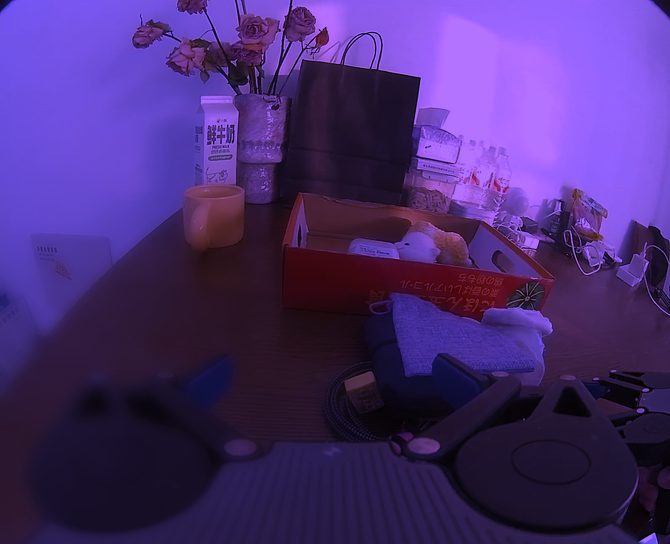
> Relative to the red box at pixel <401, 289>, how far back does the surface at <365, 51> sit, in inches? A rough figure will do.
11in
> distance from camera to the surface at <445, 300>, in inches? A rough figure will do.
13in
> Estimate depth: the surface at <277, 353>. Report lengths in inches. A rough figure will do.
10in
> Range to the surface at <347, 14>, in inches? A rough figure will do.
22in
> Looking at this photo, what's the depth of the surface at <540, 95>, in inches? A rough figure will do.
25in
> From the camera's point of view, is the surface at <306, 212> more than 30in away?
no
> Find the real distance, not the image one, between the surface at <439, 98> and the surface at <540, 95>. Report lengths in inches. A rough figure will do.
13in
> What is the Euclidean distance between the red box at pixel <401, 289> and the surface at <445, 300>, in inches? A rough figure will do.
2in
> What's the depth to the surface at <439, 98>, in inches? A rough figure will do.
26in
